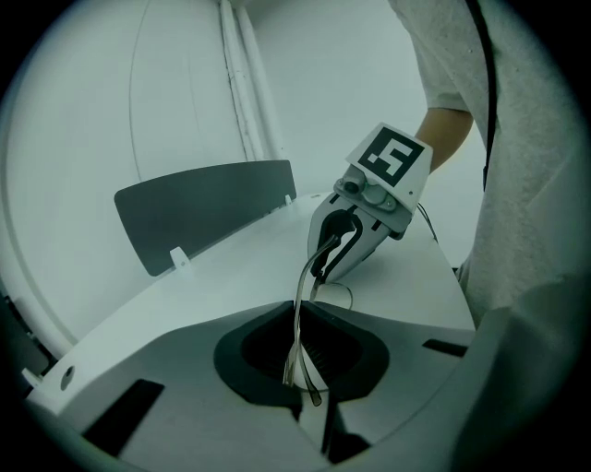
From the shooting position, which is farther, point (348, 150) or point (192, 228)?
point (348, 150)

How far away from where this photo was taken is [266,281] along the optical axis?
235mm

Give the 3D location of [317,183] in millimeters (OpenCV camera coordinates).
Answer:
(154, -364, 965)

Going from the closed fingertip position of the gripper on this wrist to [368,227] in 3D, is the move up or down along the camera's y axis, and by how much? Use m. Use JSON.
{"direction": "up", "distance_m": 0.062}

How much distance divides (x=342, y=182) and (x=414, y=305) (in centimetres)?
17.8

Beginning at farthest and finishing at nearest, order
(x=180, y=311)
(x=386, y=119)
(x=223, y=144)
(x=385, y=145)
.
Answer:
(x=386, y=119) → (x=223, y=144) → (x=180, y=311) → (x=385, y=145)

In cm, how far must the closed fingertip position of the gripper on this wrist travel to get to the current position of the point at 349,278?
11.9

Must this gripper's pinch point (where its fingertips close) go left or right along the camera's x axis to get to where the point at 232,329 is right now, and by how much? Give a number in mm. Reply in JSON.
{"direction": "left", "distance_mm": 40}

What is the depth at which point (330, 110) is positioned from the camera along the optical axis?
2.373 ft

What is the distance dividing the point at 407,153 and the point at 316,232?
0.141 metres

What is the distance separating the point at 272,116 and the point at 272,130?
4.07 inches

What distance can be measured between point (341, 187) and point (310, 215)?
36.6 centimetres

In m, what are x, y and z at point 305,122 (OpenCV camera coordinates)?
(0.063, -0.750, 0.782)

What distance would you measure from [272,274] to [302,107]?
1.049 meters

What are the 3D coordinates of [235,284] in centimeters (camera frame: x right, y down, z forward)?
(-11.4, 9.4, 24.2)

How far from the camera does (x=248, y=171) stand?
1.826 ft

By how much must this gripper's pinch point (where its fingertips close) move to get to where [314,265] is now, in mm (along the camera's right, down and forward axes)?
(16, -12, 69)

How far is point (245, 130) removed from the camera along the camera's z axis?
61.8 centimetres

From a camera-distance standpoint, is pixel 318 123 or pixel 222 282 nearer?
pixel 222 282

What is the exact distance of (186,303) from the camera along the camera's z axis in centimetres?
20.7

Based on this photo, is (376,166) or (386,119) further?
(386,119)

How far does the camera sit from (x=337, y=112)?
28.38 inches

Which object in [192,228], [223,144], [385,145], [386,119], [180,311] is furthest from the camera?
[386,119]

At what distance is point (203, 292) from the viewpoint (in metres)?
0.231

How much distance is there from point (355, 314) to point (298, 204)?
723mm

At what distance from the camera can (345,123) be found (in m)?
0.742

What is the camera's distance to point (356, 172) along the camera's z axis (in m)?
0.145
